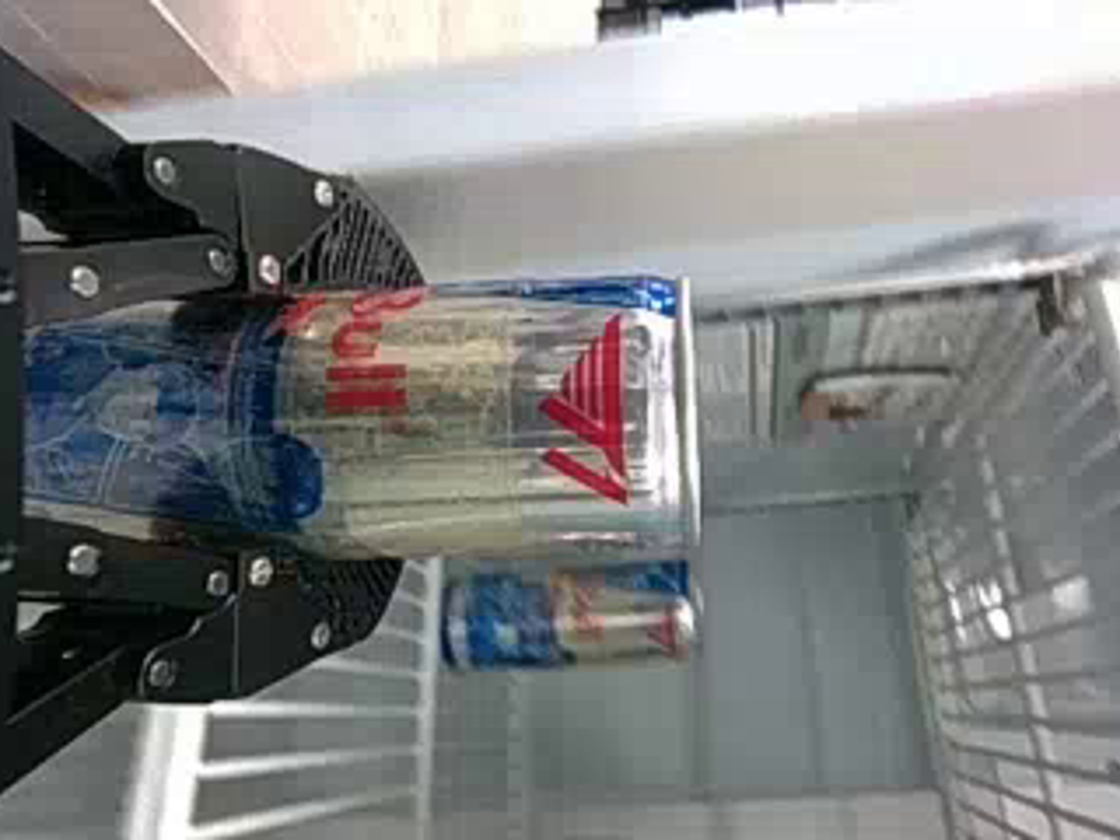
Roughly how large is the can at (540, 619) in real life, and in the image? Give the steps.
Actual size ≈ 12.8 cm
Opposite edges: (444, 627), (699, 608)
Apparent size = √((699 - 444)² + (627 - 608)²) = 256 px
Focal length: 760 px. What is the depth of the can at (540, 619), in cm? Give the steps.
Depth = focal length × actual size / apparent size = 760 × 12.8 / 256 = 38.0 cm
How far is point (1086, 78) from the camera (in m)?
0.19
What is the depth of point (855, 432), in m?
0.40
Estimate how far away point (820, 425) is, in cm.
39.2
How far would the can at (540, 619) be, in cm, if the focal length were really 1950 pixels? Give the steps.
Depth = focal length × actual size / apparent size = 1950 × 12.8 / 256 = 97.5 cm
